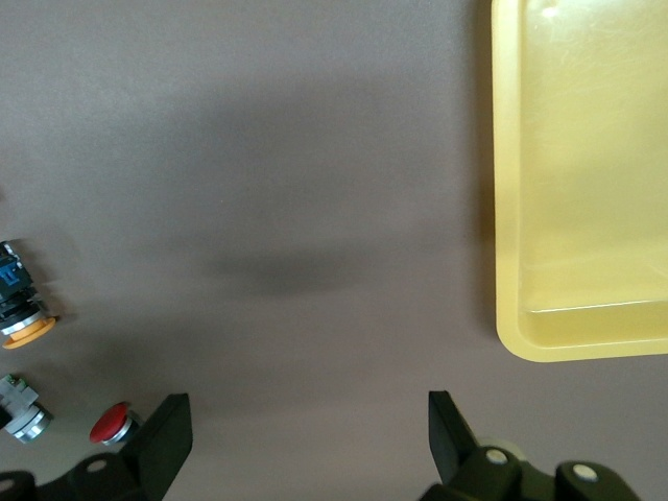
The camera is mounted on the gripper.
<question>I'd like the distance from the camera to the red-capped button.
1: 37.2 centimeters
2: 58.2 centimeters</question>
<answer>1</answer>
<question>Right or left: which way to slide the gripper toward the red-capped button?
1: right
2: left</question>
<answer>2</answer>
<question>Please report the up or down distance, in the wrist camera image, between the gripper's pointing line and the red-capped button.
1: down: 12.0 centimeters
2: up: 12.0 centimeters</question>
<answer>1</answer>
